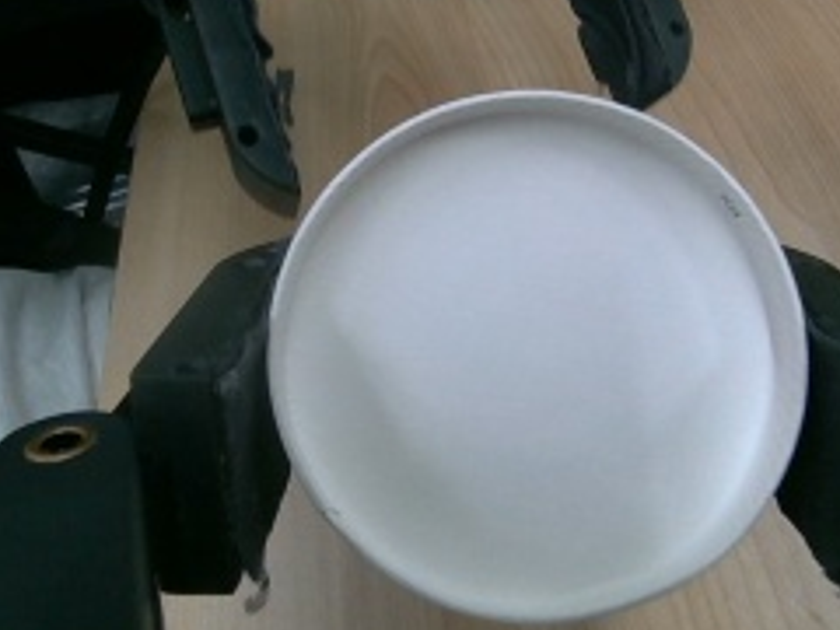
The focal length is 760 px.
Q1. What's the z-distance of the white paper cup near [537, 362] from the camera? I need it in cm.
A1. It's 7.9 centimetres away.

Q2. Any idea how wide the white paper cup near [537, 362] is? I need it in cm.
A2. I'd put it at 5.3 centimetres.

